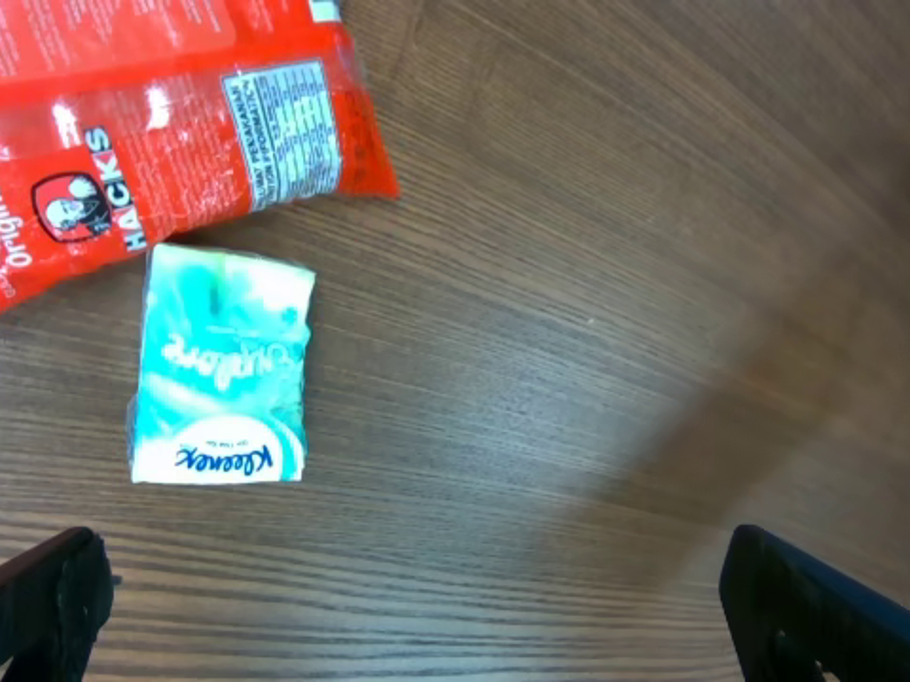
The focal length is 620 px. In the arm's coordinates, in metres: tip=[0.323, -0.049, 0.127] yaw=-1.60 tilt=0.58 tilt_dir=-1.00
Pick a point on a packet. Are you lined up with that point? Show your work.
Packet: pixel (215, 413)
Going straight down, the gripper lands at: (245, 405)
Error right in the image ~ -0.009 m
Error up in the image ~ -0.001 m
Image right, in the arm's axes = (cos(yaw), sin(yaw)) = (cos(-1.60), sin(-1.60)) = (-0.029, -1.000)
Image up, in the arm's axes = (-sin(yaw), cos(yaw)) = (1.000, -0.029)
Move = error right * image right + error up * image up = -0.009 * (-0.029, -1.000) + (-0.001) * (1.000, -0.029) = (-0.001, 0.009) m
Goal = tip + move = (0.323, -0.049) + (-0.001, 0.009) = (0.322, -0.040) m
Length of the move = sqrt((-0.001)**2 + 0.009**2) = 0.009 m
Lined up (within 0.02 m)? 0.009 < 0.02, so yes
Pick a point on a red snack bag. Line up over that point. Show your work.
Red snack bag: pixel (109, 122)
Going straight down, the gripper lands at: (245, 405)
Error right in the image ~ -0.034 m
Error up in the image ~ 0.081 m
Image right, in the arm's axes = (cos(yaw), sin(yaw)) = (cos(-1.60), sin(-1.60)) = (-0.029, -1.000)
Image up, in the arm's axes = (-sin(yaw), cos(yaw)) = (1.000, -0.029)
Move = error right * image right + error up * image up = -0.034 * (-0.029, -1.000) + 0.081 * (1.000, -0.029) = (0.082, 0.032) m
Goal = tip + move = (0.323, -0.049) + (0.082, 0.032) = (0.405, -0.017) m
Length of the move = sqrt(0.082**2 + 0.032**2) = 0.088 m
Lined up before moving (within 0.02 m)? 0.088 >= 0.02, so no
